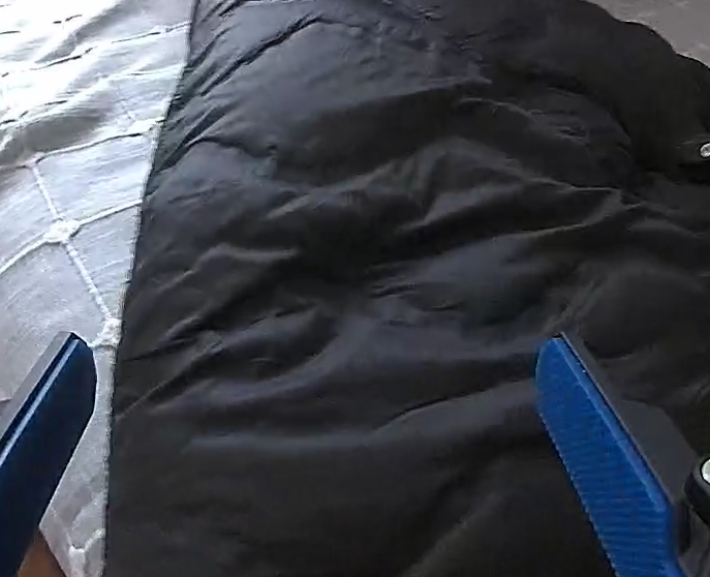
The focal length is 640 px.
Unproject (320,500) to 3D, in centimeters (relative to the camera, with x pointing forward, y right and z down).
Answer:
(14.5, -0.7, 5.0)

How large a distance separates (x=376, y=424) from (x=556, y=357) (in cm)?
5.7

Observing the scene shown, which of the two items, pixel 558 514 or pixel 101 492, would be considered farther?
pixel 101 492

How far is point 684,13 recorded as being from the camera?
633 millimetres

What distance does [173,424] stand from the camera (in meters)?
0.16

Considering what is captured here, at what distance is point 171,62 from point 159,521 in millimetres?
393

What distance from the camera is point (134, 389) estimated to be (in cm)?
17.2

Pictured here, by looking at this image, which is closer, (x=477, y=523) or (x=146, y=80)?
(x=477, y=523)

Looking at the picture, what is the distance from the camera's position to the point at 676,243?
18.8cm

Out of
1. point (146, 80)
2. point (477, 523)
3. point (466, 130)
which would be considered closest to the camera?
point (477, 523)

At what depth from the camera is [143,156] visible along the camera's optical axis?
35.8cm

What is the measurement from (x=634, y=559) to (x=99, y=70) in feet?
1.55

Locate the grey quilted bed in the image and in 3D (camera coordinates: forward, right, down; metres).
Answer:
(5,138), at (0.344, -0.217, -0.086)

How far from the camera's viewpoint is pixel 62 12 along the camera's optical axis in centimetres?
50.3

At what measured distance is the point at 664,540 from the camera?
69 millimetres

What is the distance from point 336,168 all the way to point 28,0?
0.51 m

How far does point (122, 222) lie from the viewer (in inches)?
12.34

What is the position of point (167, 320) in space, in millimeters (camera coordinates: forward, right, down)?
(179, -54, 10)
